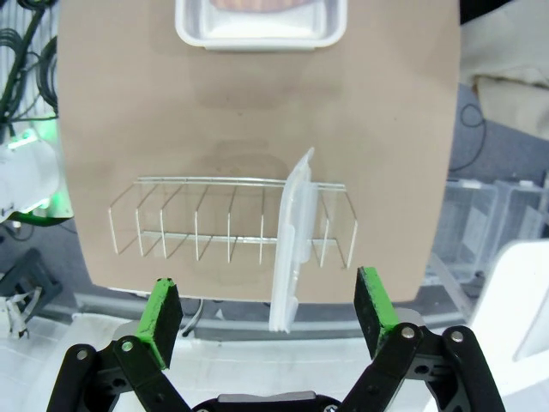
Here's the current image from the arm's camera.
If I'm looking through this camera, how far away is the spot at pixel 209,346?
1618 mm
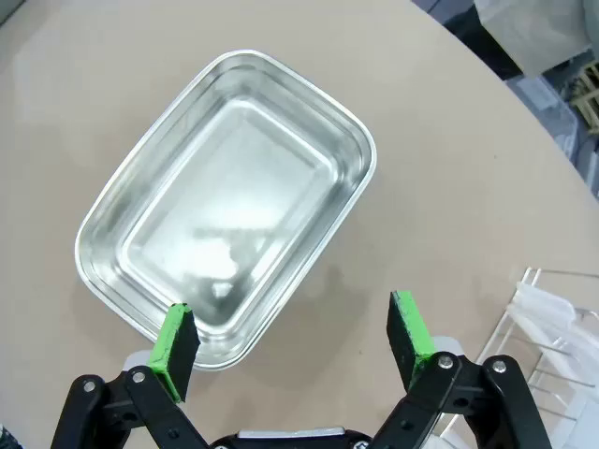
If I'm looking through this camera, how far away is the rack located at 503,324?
281 mm
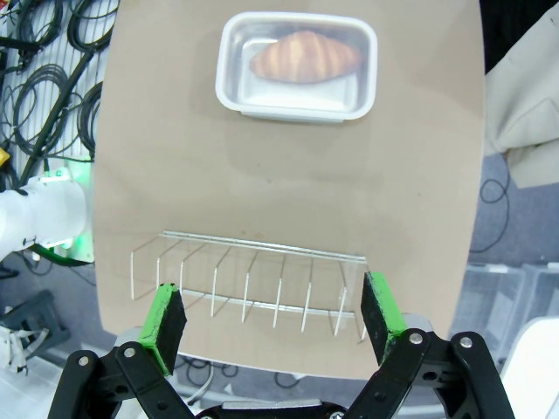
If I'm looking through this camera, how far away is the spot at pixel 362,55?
368 mm
